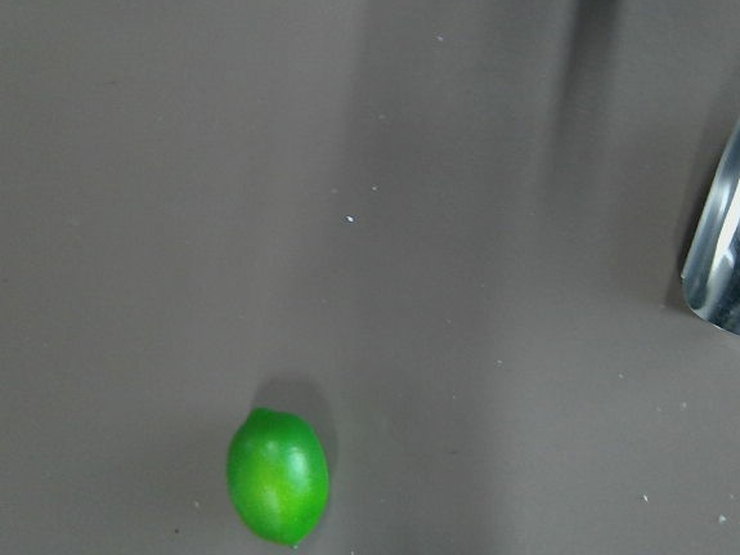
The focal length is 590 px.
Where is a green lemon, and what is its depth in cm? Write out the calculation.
Pixel: (276, 465)
Edges: (226, 466), (329, 487)
Size in the image = sqrt((329 - 226)^2 + (487 - 466)^2) = 105 px
Actual size ≈ 5.6 cm
Distance from the camera = focal length * actual size / size in the image = 590 * 5.6 / 105 = 31.5 cm
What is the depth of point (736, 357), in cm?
32.1
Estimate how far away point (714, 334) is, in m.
0.323
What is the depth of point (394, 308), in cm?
34.8
